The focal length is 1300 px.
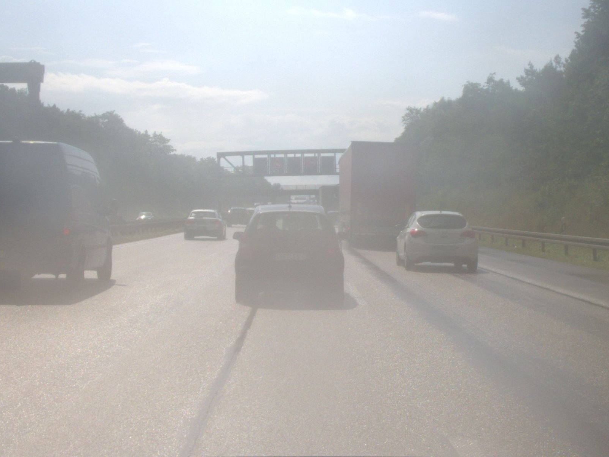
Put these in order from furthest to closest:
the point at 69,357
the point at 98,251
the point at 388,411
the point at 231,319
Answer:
the point at 98,251, the point at 231,319, the point at 69,357, the point at 388,411

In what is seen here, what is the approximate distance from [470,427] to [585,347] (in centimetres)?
578

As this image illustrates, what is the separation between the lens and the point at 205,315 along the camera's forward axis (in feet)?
60.3

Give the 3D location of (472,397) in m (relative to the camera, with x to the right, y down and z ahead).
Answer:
(1.35, 1.35, 10.47)

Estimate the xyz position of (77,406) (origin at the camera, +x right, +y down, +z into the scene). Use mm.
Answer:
(-1712, 1331, 9822)

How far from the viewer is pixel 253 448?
8265 mm

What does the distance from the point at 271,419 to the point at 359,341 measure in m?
5.58

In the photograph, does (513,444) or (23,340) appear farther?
(23,340)

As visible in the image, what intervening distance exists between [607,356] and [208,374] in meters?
4.35

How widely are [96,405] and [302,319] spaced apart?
8.02 meters

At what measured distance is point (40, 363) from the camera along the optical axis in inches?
505

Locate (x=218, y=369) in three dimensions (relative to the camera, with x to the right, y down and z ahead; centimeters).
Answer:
(-82, 133, 1239)

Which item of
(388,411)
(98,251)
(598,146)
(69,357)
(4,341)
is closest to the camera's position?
(388,411)

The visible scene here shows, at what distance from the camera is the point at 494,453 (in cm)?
829

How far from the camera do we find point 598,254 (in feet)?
135

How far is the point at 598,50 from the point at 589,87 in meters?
2.55

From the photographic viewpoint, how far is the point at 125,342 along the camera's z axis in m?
14.5

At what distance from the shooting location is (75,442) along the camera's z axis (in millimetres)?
8517

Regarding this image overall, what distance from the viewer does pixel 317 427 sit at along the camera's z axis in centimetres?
916

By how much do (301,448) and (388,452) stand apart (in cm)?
56

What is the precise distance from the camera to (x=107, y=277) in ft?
85.5

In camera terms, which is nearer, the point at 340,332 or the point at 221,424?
the point at 221,424

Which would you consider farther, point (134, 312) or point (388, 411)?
point (134, 312)
